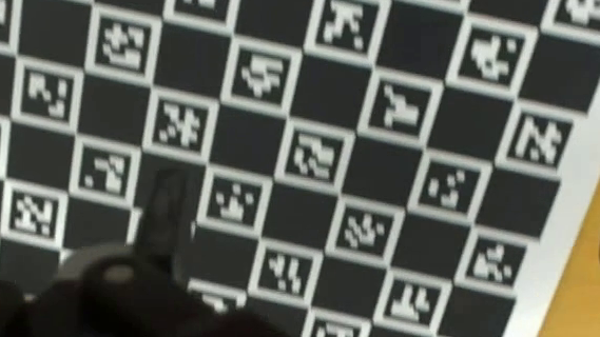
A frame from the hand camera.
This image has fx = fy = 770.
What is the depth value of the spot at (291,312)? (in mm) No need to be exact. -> Roughly 249mm.
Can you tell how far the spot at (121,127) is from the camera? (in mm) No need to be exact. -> Roughly 224mm.
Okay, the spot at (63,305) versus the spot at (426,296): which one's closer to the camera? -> The spot at (63,305).
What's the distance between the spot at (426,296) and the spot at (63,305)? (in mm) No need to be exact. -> Roughly 149mm.
